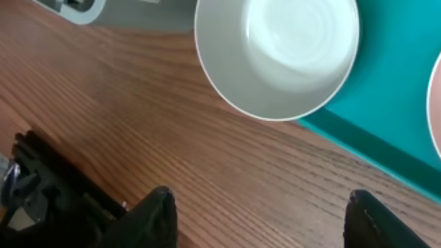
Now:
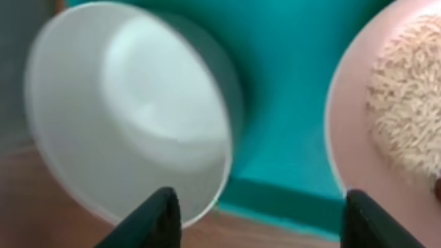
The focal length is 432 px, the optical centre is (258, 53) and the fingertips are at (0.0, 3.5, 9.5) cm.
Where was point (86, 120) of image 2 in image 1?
[227, 26]
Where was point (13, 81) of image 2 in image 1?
out of view
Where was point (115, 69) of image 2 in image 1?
out of view
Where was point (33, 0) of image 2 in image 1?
out of view
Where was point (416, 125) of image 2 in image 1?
out of view
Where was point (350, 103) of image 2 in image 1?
out of view
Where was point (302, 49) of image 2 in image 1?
[419, 25]
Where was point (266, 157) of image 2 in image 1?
[357, 100]
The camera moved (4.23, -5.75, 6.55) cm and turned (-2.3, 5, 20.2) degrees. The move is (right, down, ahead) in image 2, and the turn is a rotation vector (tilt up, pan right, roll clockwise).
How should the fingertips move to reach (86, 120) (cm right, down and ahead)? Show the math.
Same point in image 1: (227, 26)
Lens distortion: small
Corrected for the turn = (227, 26) rotated by (2.3, -5, -20.2) degrees = (179, 28)
Parallax in x = 179 - 86 = 93 px
Pixels from centre = 179 - 258 = -79 px
Depth = (focal length * move right - pixels from centre * move ahead) / parallax = (432 * 4.23 - (-79) * 6.55) / 93 = (1827.36 - (-517.45)) / 93 = 2344.81 / 93 = 25.2 cm
Right of the camera = (x - centre x) * depth / focal length = (86 - 258) * 25.2 / 432 = -10.0 cm
Down from the camera = (y - centre y) * depth / focal length = (120 - 53) * 25.2 / 432 = 3.9 cm
From the fingertips = (right, down, depth) - fingertips = (-10.0, 3.9, 25.2) - (0.0, 3.5, 9.5) = (-10.0, 0.4, 15.7) cm
Is that point where the fingertips would close? no
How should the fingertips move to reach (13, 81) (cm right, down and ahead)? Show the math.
Same point in image 1: out of view, so can't triangulate
Depth by eye: about 25.1 cm
Right of the camera: about -14.4 cm
Down from the camera: about 1.6 cm
From the fingertips = (right, down, depth) - fingertips = (-14.4, 1.6, 25.1) - (0.0, 3.5, 9.5) = (-14.4, -1.9, 15.6) cm
Is that point where the fingertips would close? no
